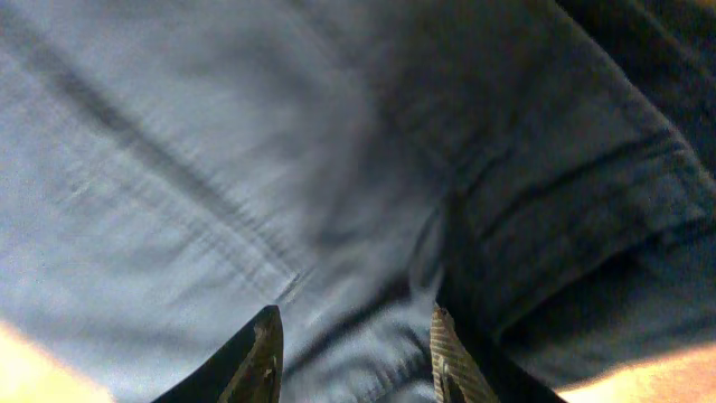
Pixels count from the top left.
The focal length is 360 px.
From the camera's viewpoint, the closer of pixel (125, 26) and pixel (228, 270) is pixel (125, 26).
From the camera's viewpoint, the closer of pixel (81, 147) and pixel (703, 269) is pixel (703, 269).
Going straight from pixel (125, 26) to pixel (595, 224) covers 15.8 cm.
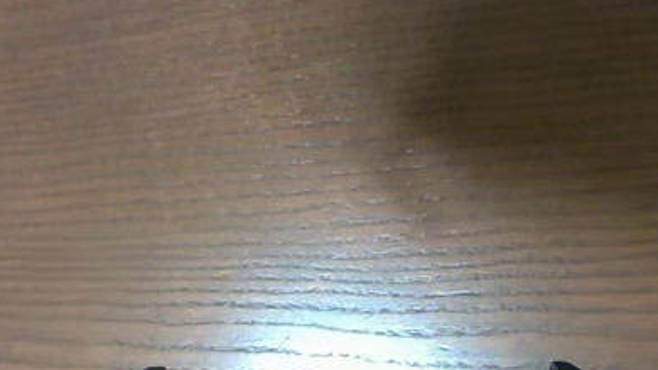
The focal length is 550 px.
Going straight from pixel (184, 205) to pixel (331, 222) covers 5.2 cm.
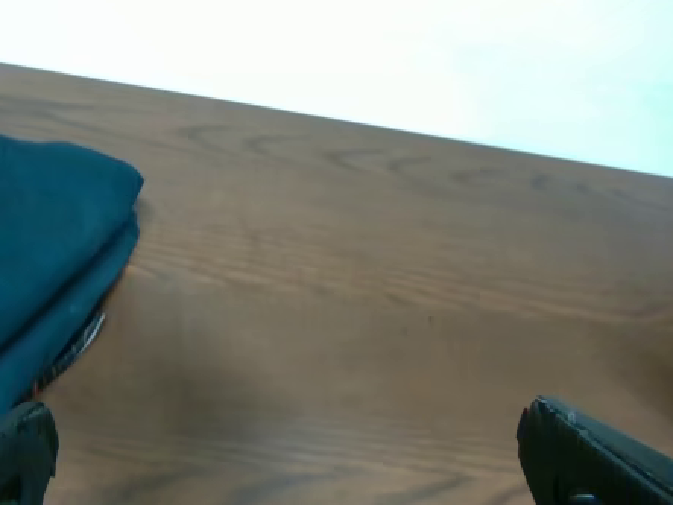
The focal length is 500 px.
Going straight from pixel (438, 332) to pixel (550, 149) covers 47.4 cm.
